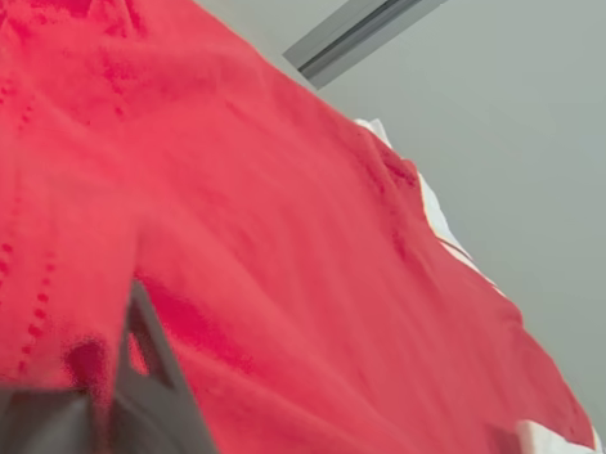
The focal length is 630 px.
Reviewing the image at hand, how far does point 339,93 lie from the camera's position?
764 millimetres

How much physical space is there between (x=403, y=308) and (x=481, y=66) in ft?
1.790

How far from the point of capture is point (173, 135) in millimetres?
199

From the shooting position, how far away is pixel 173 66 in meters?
0.207

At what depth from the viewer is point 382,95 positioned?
775 mm

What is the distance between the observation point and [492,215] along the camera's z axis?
919 millimetres

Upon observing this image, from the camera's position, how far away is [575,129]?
837 mm

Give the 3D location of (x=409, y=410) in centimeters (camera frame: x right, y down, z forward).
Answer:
(3.5, 6.5, 24.3)

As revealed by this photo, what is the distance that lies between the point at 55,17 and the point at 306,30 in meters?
0.551

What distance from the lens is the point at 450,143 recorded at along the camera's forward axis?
0.833 meters

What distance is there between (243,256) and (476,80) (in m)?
0.639

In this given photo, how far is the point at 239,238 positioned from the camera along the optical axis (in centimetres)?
19.8

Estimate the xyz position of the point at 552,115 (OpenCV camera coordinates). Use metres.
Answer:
(0.273, -0.128, 0.820)

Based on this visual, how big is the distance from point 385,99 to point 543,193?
0.840 feet

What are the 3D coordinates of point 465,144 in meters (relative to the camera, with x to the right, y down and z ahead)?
(0.184, -0.098, 0.835)

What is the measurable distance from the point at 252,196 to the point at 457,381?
0.131 metres

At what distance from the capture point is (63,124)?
15.2cm

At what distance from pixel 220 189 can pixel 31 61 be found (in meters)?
0.073
